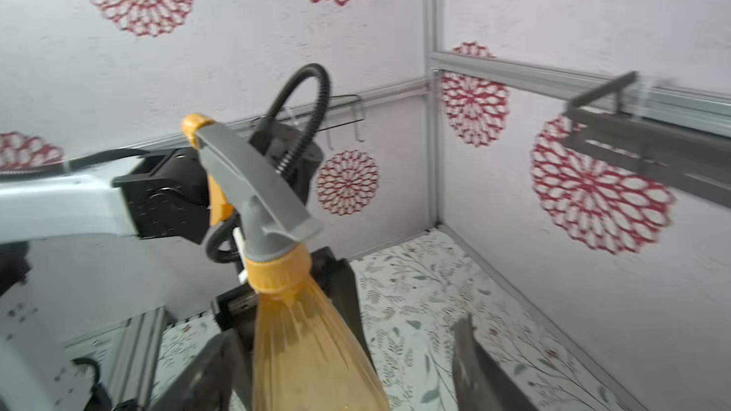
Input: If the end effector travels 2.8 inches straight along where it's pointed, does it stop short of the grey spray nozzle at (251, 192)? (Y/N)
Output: N
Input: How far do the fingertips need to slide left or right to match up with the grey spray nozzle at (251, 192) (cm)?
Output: 4.0 centimeters left or so.
